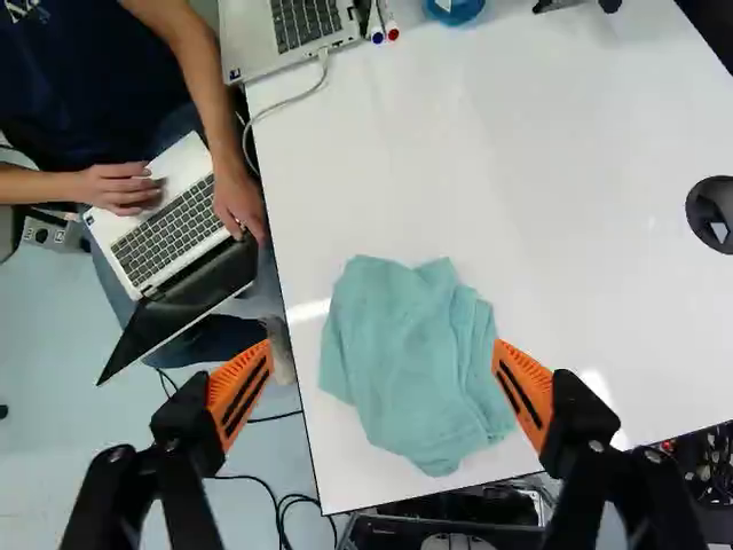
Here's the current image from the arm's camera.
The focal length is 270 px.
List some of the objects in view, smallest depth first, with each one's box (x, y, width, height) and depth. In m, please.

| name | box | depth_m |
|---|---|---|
| teal cloth | [320, 257, 195, 220] | 0.251 |
| whiteboard marker | [368, 0, 17, 45] | 0.378 |
| silver laptop | [219, 0, 142, 84] | 0.417 |
| silver laptop | [82, 132, 147, 169] | 0.564 |

